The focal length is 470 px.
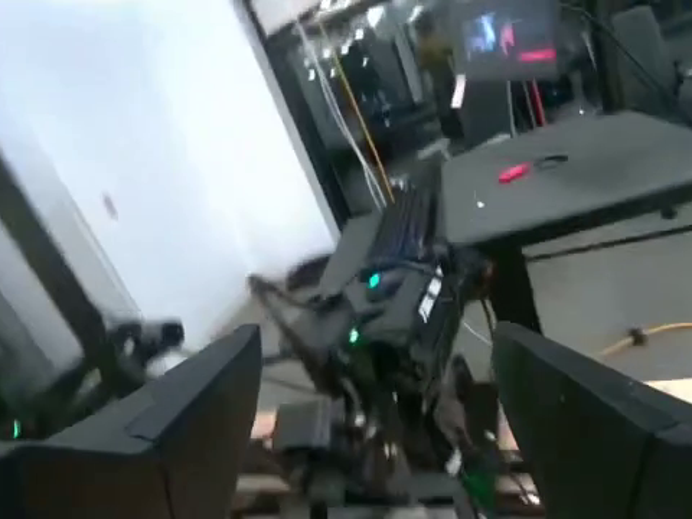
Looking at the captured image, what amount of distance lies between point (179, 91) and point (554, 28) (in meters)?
2.623

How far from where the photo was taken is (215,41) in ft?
10.196

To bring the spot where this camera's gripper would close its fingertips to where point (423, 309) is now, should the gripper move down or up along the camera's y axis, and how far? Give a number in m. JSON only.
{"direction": "down", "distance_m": 0.034}

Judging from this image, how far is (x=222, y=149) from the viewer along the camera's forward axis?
3.098 meters

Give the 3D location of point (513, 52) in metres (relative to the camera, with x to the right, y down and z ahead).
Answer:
(0.318, -0.393, 0.896)

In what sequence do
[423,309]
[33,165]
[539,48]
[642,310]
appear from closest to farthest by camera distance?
[423,309], [539,48], [642,310], [33,165]

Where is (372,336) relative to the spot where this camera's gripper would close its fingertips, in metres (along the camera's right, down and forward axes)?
(0.016, 0.050, 0.313)

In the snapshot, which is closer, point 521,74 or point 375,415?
point 375,415

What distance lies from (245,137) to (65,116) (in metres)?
1.154

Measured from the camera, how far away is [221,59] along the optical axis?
313.6cm

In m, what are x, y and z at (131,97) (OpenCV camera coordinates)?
(-1.244, -0.941, 2.669)

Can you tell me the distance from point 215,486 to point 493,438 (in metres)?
0.553

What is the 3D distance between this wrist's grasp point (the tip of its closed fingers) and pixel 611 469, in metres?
0.053

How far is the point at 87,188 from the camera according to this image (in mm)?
2419

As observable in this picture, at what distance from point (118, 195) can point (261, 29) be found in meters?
1.528

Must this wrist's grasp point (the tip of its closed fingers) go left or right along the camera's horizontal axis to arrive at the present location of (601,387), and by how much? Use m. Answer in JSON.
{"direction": "right", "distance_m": 0.032}

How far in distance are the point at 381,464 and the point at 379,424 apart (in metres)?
0.039

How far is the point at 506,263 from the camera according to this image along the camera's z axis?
0.843m

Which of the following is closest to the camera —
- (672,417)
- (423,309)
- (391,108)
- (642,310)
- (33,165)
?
(672,417)

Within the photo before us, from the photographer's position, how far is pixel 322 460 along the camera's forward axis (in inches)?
12.34

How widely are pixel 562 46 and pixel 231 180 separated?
8.522 ft

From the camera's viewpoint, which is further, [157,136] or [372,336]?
[157,136]

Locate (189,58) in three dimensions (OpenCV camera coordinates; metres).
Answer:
(-1.004, -1.288, 2.960)

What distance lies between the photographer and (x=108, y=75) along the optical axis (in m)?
2.566

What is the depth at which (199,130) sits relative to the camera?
9.803 ft

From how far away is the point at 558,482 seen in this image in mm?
81

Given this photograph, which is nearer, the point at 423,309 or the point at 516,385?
the point at 516,385
